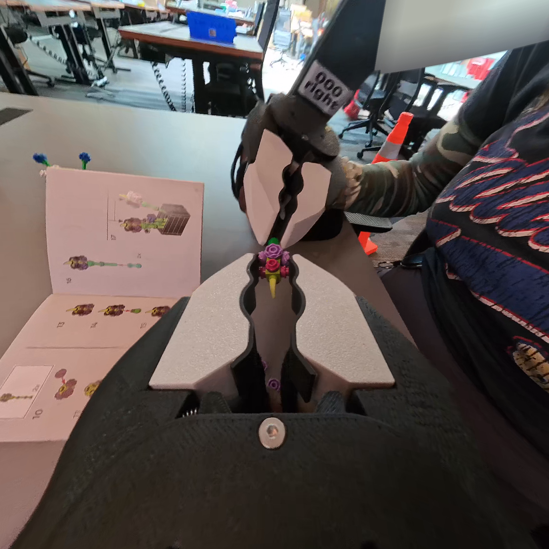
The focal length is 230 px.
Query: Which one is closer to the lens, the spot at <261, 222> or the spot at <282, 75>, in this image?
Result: The spot at <261, 222>, by the look of it.
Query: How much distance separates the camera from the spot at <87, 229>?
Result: Around 18.6 centimetres.
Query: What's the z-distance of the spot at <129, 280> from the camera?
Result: Looks like 19.7 centimetres.
